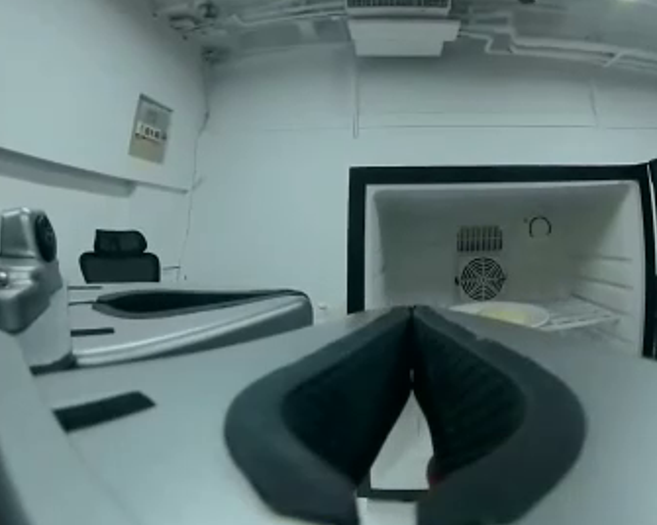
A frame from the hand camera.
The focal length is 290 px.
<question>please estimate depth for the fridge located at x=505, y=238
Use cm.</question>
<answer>47.3 centimetres or so.</answer>
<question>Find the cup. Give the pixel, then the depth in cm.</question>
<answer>I'd need a view that shows the cup, and this one doesn't.</answer>
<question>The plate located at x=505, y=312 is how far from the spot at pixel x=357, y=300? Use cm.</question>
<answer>The distance is about 22.9 centimetres.</answer>
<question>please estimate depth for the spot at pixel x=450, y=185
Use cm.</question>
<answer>Its depth is about 31.1 centimetres.</answer>
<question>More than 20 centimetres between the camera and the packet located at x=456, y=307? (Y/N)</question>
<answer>I can't spot any packet.</answer>
